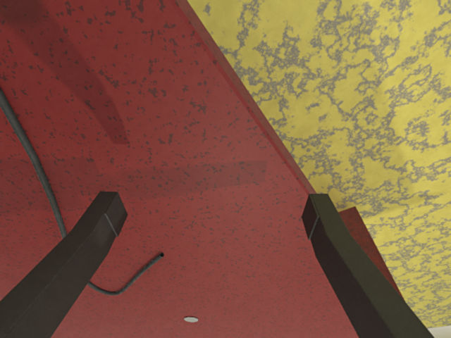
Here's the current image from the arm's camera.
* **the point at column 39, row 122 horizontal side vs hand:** Left.
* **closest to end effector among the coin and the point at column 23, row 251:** The point at column 23, row 251.
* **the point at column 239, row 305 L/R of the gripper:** Right.
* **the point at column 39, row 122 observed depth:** 14.5 centimetres.
